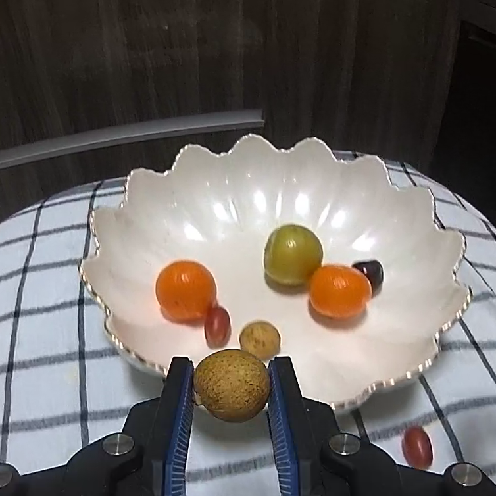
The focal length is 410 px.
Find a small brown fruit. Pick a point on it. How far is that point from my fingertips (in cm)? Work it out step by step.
Where the fingertips would meet: at (229, 372), depth ≈ 13.1 cm
Small brown fruit: at (259, 337), depth ≈ 26.5 cm
Ahead = object depth - fingertip depth = 26.5 - 13.1 = 13.4 cm
Right of the fingertips ≈ 2.0 cm
Down from the fingertips ≈ 1.2 cm
Total distance = sqrt(ahead^2 + right^2 + down^2) = sqrt(13.4^2 + 2.0^2 + 1.2^2) = 13.6 cm
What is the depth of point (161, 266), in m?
0.337
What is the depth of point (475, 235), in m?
0.365
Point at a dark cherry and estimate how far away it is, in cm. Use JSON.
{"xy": [368, 273], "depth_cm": 30.4}
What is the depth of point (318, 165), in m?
0.376
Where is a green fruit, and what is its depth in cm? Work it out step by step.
Pixel: (293, 255)
Edge pixels: (287, 289), (298, 225)
Span in pixels = sqrt((298 - 287)^2 + (289 - 225)^2) = 65 px
Actual span ≈ 5.0 cm
Depth = focal length * actual span / span in pixels = 410 * 5.0 / 65 = 31.5 cm
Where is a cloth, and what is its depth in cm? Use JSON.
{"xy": [24, 378], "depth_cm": 26.6}
